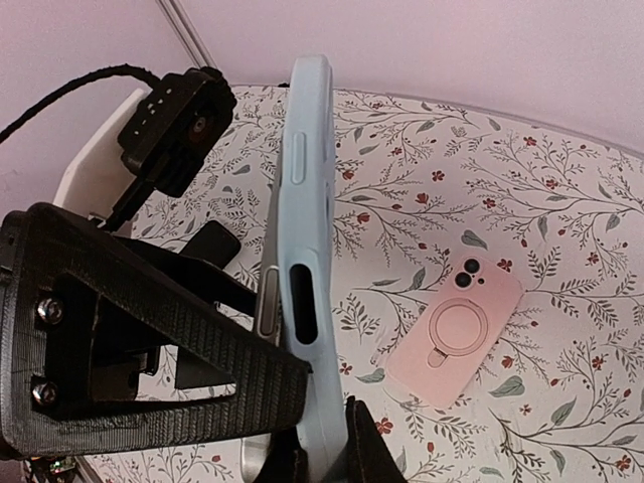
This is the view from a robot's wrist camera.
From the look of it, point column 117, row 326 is 4 inches from the camera.
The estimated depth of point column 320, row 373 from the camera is 3 inches.
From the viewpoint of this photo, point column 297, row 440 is 3 inches away.
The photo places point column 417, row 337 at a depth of 12 inches.
